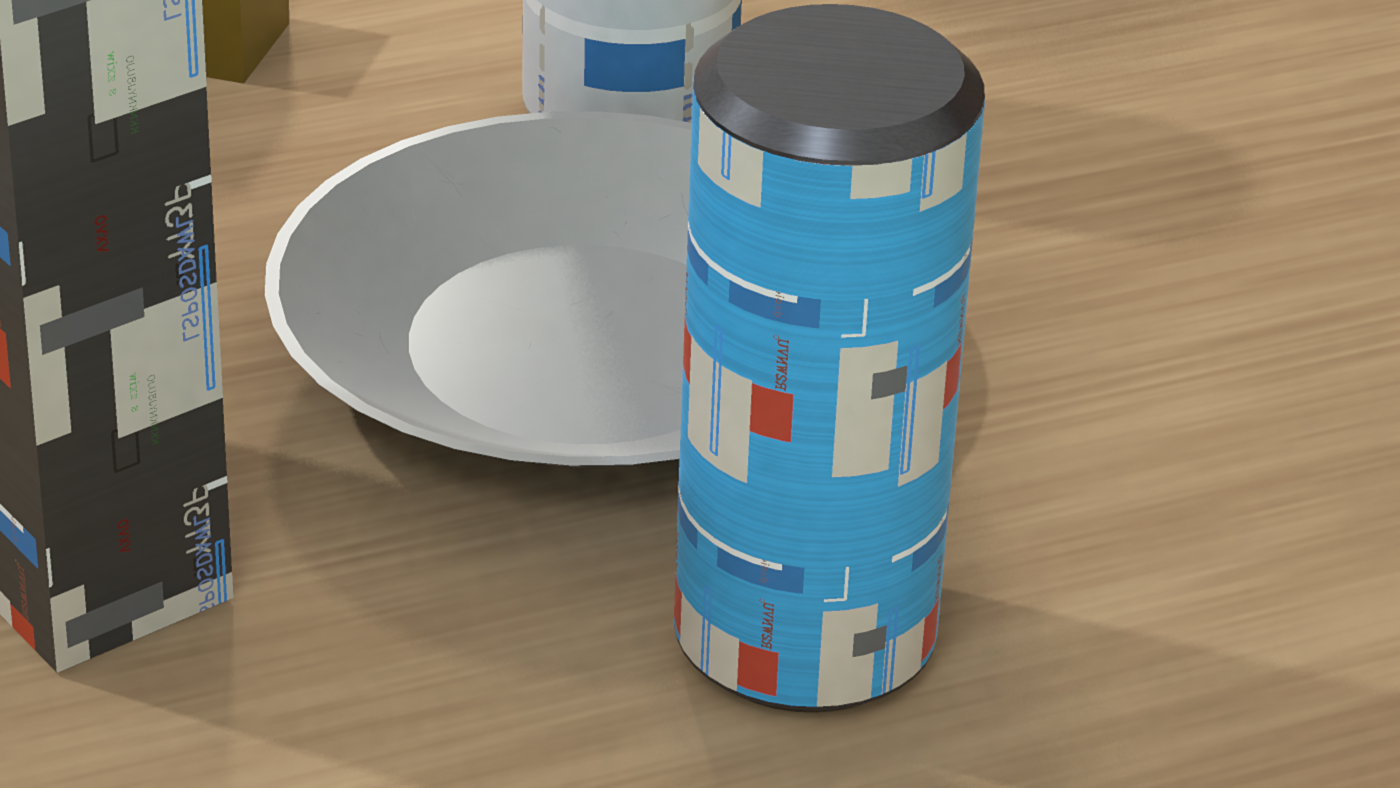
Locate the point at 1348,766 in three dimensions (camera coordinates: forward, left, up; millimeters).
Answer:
(715, -126, -73)

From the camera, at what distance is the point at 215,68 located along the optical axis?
35.94 inches

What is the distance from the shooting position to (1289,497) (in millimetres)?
786

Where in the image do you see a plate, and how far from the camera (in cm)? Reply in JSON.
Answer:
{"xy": [501, 286], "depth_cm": 83.6}

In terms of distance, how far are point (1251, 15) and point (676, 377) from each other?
23.2cm

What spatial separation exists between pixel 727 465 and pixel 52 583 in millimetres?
134

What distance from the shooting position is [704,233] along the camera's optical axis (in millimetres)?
671

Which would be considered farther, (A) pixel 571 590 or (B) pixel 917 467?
(A) pixel 571 590

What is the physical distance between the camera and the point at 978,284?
850mm

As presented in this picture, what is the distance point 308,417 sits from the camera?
79.9 cm

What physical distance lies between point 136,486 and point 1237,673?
8.75 inches

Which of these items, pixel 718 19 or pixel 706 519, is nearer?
pixel 706 519

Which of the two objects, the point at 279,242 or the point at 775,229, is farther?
the point at 279,242

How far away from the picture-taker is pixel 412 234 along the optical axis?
0.840 metres

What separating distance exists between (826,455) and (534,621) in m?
0.091

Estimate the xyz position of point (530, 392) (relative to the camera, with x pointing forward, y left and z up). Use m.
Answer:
(0.802, 0.037, 0.000)

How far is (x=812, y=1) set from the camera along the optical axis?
95.7cm

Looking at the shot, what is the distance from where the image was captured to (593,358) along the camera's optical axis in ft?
2.668
